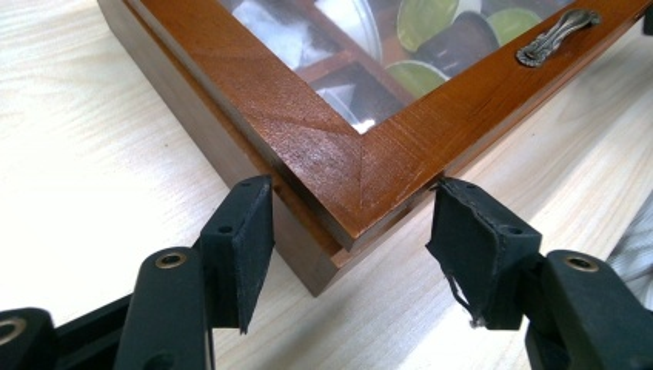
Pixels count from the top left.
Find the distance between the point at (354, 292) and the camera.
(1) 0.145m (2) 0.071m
1
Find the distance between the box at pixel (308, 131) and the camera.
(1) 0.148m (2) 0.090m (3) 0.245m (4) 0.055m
2
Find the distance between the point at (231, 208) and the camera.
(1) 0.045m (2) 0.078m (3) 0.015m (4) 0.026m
2
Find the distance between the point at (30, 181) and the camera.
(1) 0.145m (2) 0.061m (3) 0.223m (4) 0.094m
1
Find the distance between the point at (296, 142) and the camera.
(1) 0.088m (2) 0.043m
1
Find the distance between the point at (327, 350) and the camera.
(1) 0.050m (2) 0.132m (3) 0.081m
2
